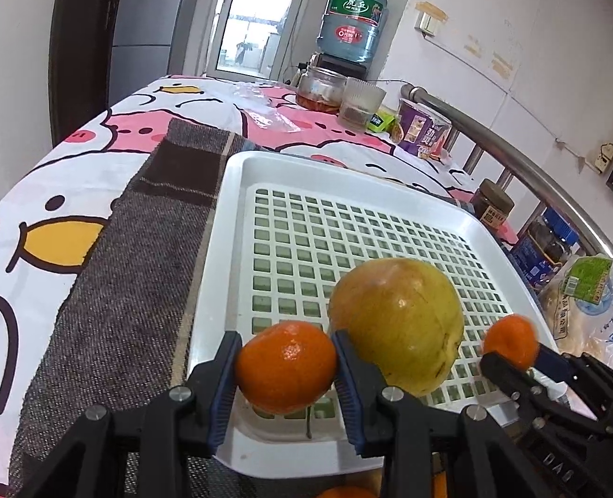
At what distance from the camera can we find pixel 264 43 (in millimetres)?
2354

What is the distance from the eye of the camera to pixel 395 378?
0.367 ft

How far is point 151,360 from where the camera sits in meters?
0.128

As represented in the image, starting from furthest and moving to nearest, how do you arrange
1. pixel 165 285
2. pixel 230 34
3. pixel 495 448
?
pixel 230 34 > pixel 165 285 > pixel 495 448

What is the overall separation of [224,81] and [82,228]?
0.609 meters

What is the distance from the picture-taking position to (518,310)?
245 millimetres

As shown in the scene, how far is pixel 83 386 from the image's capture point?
10.0cm

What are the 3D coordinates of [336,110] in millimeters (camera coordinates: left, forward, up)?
(-75, 617, 323)

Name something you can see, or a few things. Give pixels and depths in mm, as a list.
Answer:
- yellow-green pear (397,317): 114 mm
- white slotted tray (238,167): 232 mm
- plaid cloth (125,270): 161 mm

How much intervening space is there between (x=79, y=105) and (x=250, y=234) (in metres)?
2.154

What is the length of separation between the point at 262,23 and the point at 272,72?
1.879 feet

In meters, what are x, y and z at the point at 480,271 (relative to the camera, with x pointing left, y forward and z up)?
(-0.200, 0.287, -0.023)

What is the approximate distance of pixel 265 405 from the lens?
90mm

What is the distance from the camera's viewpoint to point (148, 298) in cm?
15.3

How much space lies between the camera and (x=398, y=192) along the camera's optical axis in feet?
0.997

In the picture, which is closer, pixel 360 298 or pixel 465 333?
pixel 360 298

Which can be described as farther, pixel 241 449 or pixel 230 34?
pixel 230 34

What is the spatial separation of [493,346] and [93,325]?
24.7 cm
